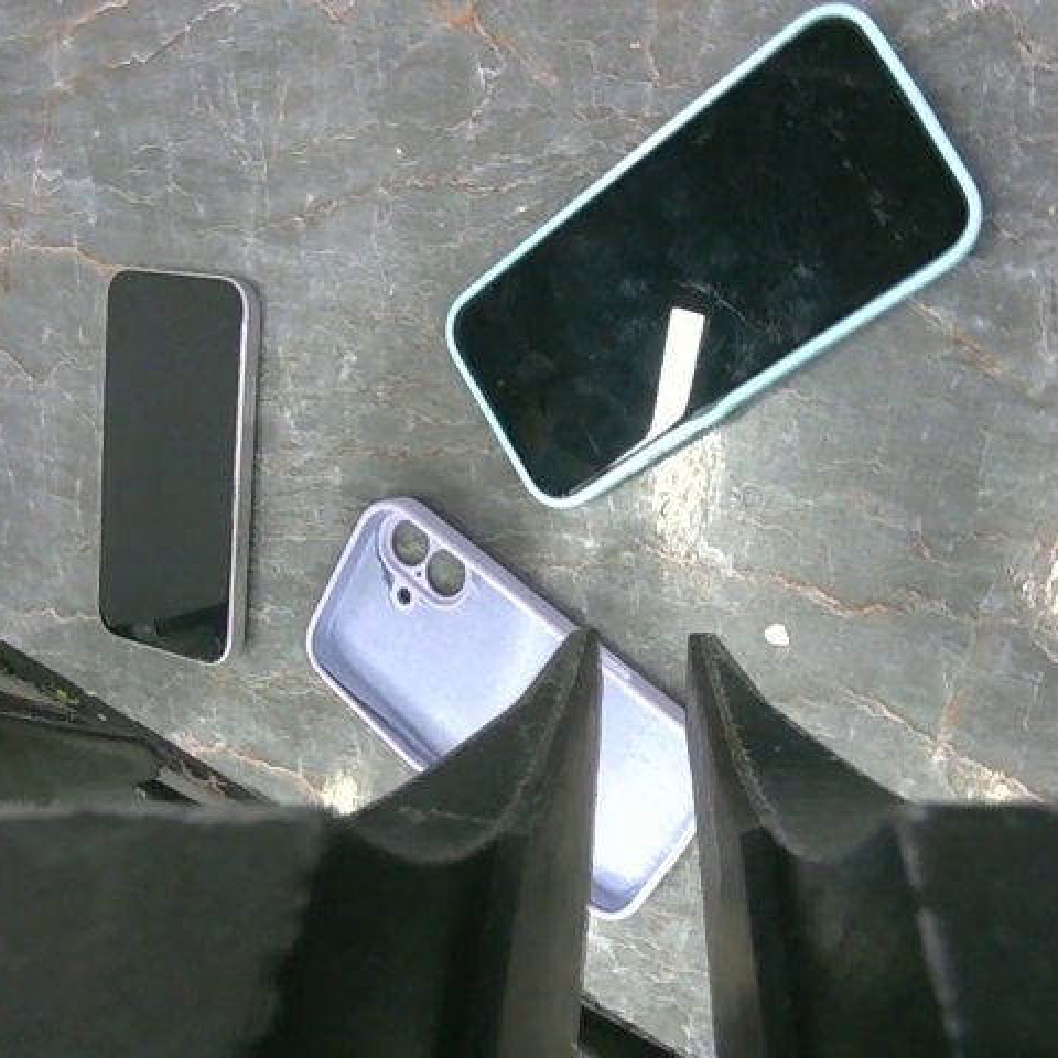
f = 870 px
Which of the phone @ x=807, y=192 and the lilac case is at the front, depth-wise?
Looks like the phone.
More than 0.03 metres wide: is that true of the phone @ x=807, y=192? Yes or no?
Yes.
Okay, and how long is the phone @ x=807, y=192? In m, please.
My estimate is 0.150 metres.
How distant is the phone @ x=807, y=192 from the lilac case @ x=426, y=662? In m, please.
roughly 0.197 metres
